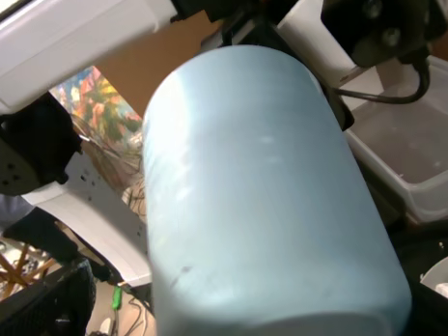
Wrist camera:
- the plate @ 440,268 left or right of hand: right
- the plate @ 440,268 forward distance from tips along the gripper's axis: 22.0 cm
